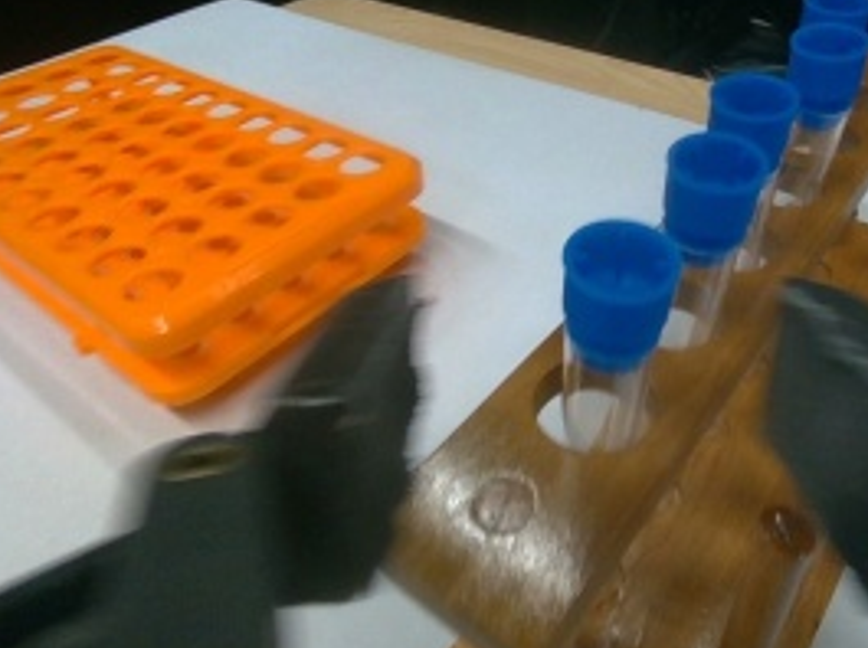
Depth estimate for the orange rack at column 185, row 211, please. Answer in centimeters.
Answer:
25.6 centimeters
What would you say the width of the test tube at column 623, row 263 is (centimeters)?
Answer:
1.3 centimeters
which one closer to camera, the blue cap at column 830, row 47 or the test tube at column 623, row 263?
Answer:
The test tube
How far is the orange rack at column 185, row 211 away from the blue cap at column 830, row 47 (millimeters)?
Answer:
216 millimeters
